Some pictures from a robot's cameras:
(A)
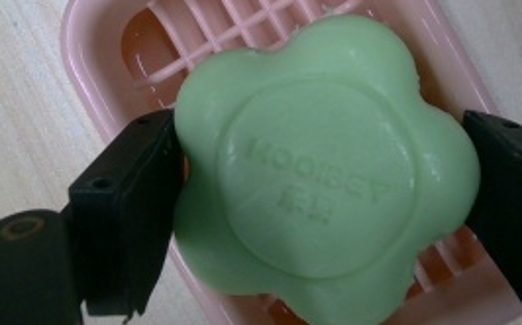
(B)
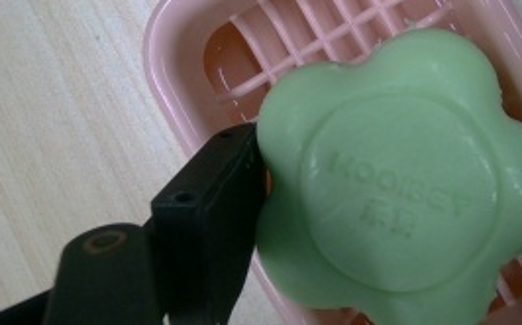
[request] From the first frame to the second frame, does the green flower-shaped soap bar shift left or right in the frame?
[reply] right
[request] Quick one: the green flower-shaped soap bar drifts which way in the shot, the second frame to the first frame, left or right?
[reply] left
